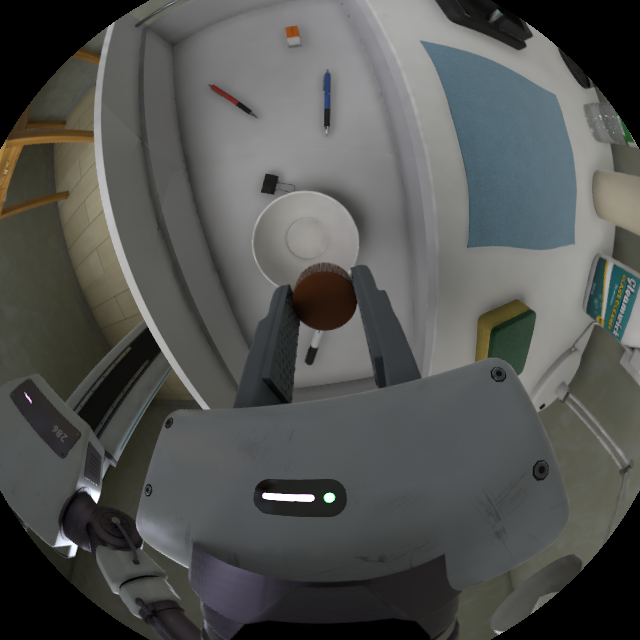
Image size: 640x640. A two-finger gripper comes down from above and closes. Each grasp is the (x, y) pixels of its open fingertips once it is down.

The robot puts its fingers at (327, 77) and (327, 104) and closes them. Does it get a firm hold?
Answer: No

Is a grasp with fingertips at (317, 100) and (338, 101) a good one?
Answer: Yes

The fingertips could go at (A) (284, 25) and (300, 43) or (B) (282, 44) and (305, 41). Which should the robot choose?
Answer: B

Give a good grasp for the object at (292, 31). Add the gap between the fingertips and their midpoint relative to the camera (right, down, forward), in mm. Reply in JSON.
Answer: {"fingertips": [[281, 38], [305, 35]], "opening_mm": 43, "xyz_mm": [-46, -495, 136]}

